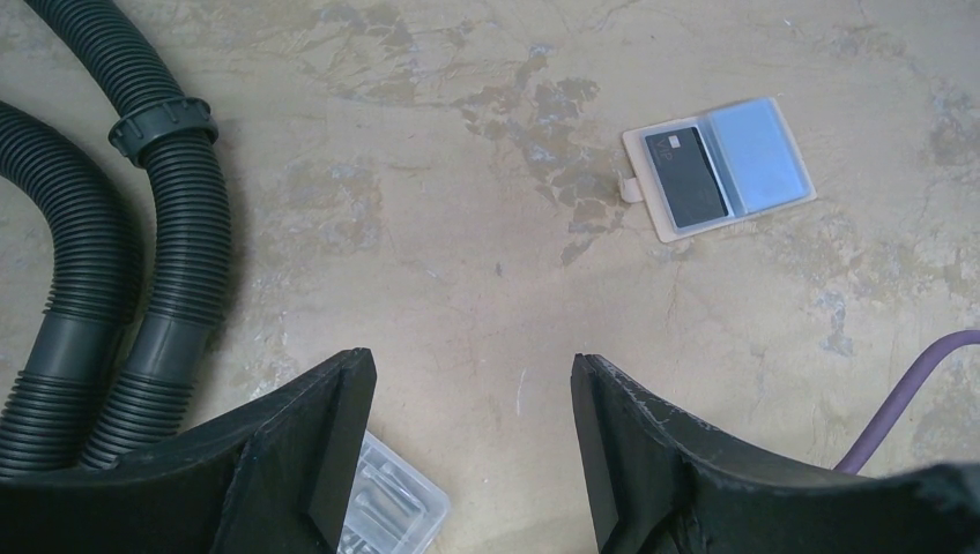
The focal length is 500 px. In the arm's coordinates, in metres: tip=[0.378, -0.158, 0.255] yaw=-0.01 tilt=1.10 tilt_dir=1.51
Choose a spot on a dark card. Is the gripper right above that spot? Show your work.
Dark card: pixel (696, 202)
Where the gripper would land: (453, 391)
Gap right in the picture ≈ 0.206 m
Gap up in the picture ≈ 0.162 m
Picture right, in the arm's axes = (cos(yaw), sin(yaw)) = (cos(-0.01), sin(-0.01)) = (1.000, -0.010)
Picture up, in the arm's axes = (-sin(yaw), cos(yaw)) = (0.010, 1.000)
Move = gap right * picture right + gap up * picture up = 0.206 * (1.000, -0.010) + 0.162 * (0.010, 1.000) = (0.208, 0.160) m
Goal = tip + move = (0.378, -0.158) + (0.208, 0.160) = (0.586, 0.002) m
Length of the move = sqrt(0.208^2 + 0.160^2) = 0.262 m
Lined up (within 0.02 m)? 0.262 >= 0.02, so no
